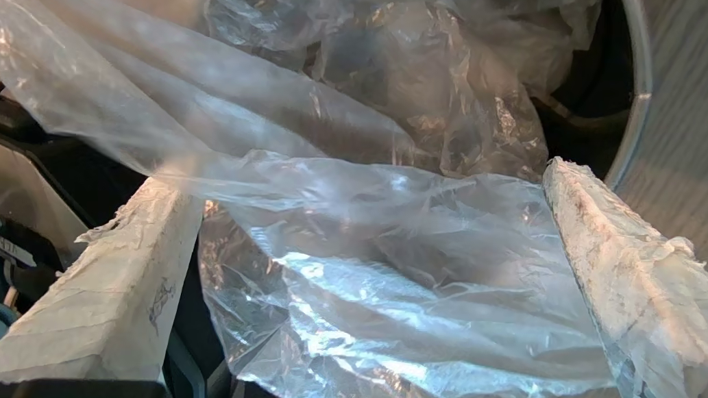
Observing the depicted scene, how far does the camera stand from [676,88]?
1.268 ft

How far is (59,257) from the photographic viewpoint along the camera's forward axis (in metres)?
0.462

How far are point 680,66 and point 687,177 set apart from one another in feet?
0.345

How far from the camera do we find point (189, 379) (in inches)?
19.20

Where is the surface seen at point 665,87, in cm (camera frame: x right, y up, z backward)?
(27.1, 9.7, -38.9)

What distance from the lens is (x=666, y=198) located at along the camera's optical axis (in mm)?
430

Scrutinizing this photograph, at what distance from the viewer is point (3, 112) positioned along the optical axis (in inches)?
18.85

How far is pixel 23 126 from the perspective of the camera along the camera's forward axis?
0.460 metres

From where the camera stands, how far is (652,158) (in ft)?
1.363

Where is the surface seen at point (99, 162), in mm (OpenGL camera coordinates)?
(-267, 38, -453)

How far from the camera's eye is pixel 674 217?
43.7 centimetres

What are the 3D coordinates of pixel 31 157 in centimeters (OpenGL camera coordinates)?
(-31.4, 4.0, -41.6)

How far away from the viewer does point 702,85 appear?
37.9 centimetres
